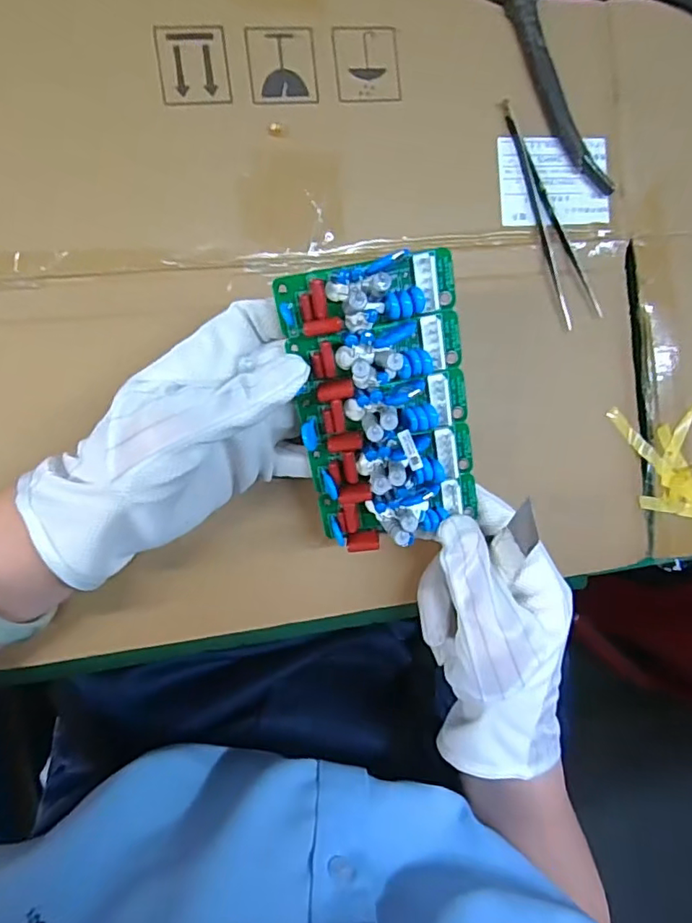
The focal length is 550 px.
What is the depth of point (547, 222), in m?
0.32
